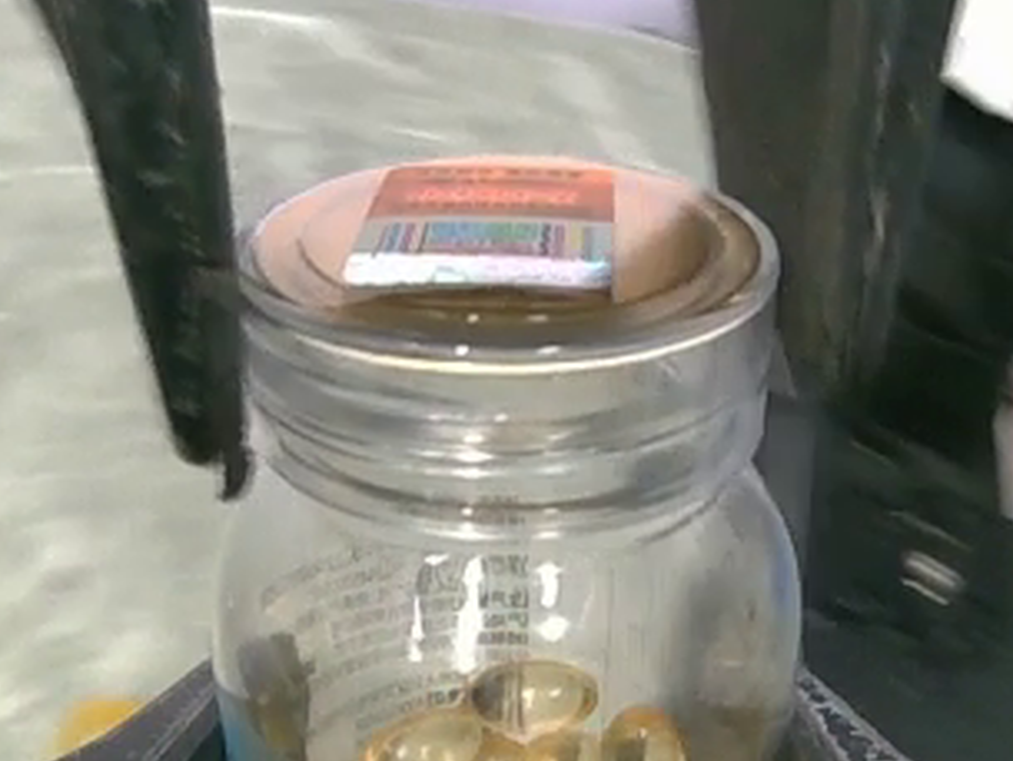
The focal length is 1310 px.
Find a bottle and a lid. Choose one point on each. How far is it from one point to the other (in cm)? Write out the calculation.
Bottle: at (506, 613), depth ≈ 9.3 cm
Lid: at (499, 257), depth ≈ 8.9 cm
Difference across the image ≈ 2.4 cm
Depth difference = 9.3 - 8.9 = 0.4 cm
Total distance = √(difference across the image² + depth difference²) = √(2.4² + 0.4²) = 2.4 cm
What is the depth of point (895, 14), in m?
0.083
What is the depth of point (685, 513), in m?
0.095
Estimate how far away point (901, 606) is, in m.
0.434
